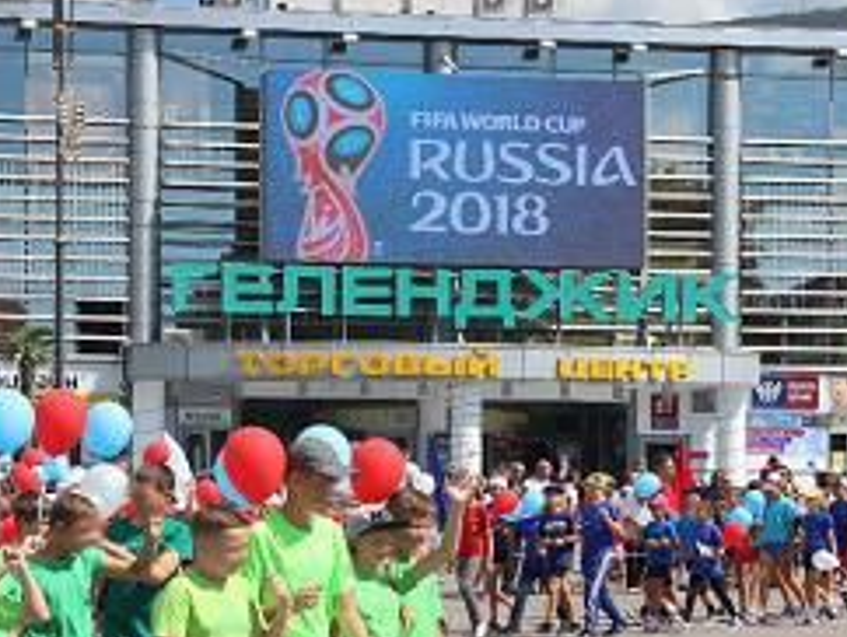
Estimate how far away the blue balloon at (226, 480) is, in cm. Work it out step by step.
Opposite edges: (215, 459), (248, 508)
Real size ≈ 22.5 cm
Size in pixels = sqrt((248 - 215)^2 + (508 - 459)^2) = 59 px
Focal length ≈ 2300 px
Depth = focal length * real size / size in pixels = 2300 * 22.5 / 59 = 877.1 cm
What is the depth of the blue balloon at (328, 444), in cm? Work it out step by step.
Opposite edges: (298, 433), (351, 462)
Real size ≈ 22.8 cm
Size in pixels = sqrt((351 - 298)^2 + (462 - 433)^2) = 60 px
Depth = focal length * real size / size in pixels = 2300 * 22.8 / 60 = 874.0 cm
